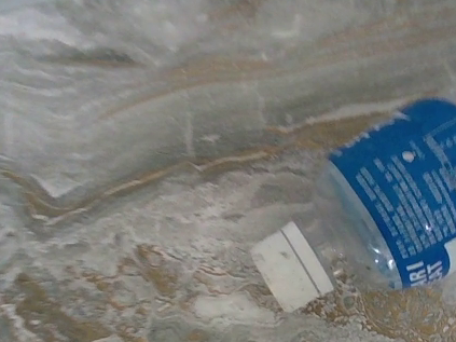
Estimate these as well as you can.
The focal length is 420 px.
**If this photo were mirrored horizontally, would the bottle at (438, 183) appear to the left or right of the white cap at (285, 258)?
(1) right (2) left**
(2)

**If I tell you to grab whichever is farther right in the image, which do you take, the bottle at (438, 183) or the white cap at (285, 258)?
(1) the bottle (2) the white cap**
(1)

